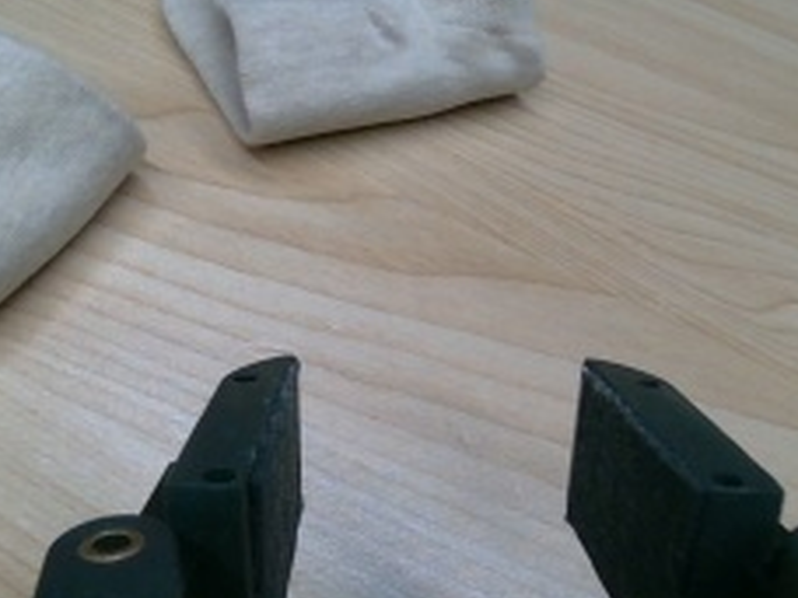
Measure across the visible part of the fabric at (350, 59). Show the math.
True span: about 9.0 cm
Edge pixels: (194, 59), (540, 59)
Apparent span = 540 - 194 = 346 px
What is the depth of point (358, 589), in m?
0.126
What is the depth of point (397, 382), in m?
0.151
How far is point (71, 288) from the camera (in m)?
0.152
